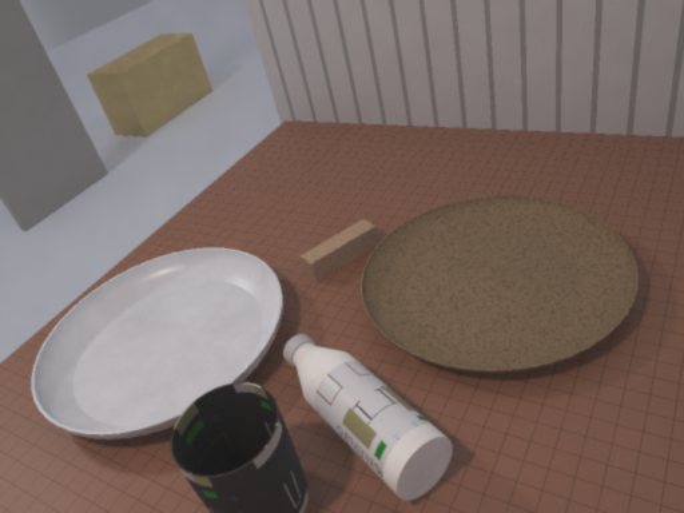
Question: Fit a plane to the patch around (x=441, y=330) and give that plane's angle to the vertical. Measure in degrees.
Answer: About 89°.

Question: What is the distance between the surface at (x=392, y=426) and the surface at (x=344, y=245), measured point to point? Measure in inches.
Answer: About 10.9 inches.

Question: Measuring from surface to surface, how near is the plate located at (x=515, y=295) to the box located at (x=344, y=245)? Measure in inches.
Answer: About 0.8 inches.

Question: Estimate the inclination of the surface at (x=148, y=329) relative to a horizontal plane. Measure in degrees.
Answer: About 0°.

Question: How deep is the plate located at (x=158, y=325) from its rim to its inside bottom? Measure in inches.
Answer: About 1.1 inches.

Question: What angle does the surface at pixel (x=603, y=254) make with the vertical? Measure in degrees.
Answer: About 70°.

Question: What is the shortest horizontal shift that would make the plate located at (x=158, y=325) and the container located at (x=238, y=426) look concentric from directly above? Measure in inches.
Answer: About 8.9 inches.

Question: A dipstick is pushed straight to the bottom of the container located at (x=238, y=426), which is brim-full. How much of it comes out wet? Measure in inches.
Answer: About 3.7 inches.

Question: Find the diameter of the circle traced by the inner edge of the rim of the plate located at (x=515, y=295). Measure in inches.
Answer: About 10.3 inches.

